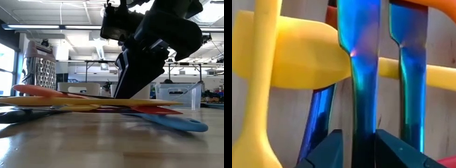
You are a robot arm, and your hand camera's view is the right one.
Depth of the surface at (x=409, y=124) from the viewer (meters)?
0.110 meters
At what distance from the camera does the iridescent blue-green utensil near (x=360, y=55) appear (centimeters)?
10.6 centimeters
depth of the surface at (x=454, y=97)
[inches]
5.6 inches
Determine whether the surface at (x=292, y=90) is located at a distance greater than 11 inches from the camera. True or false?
false
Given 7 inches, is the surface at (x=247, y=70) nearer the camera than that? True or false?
true
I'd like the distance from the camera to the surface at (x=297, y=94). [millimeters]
137 millimeters
